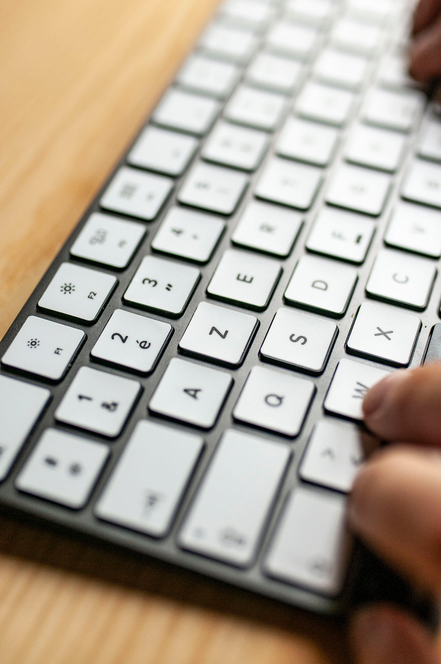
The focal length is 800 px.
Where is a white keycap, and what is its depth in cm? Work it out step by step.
Pixel: (235, 504)
Endpoints: (211, 557), (261, 439)
Span in the image = sqrt((261 - 211)^2 + (557 - 439)^2) = 128 px
Actual span ≈ 2.5 cm
Depth = focal length * actual span / span in the image = 800 * 2.5 / 128 = 15.6 cm
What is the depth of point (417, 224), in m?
0.205
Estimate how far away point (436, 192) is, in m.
0.213
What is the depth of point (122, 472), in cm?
15.8
